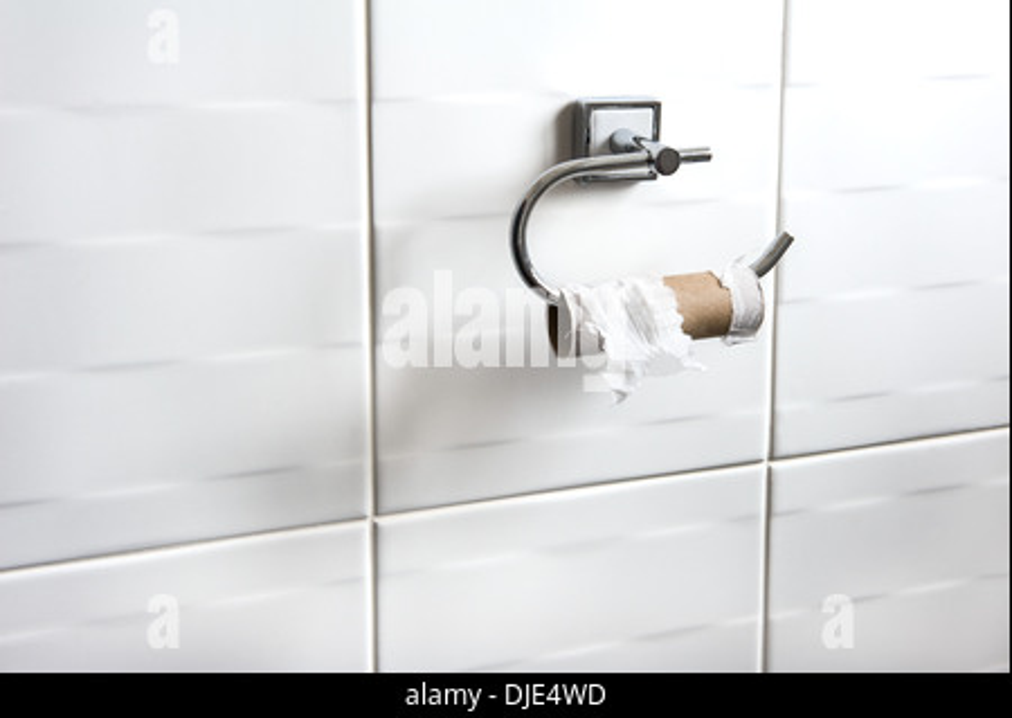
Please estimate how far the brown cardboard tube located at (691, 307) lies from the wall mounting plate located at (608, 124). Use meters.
0.100
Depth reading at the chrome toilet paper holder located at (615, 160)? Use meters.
0.884
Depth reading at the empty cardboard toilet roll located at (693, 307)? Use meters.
0.893
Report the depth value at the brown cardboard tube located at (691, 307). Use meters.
0.892
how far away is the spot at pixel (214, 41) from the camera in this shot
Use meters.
0.872
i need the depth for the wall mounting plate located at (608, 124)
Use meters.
0.930
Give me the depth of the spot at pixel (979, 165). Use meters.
1.023
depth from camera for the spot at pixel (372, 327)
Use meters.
0.928
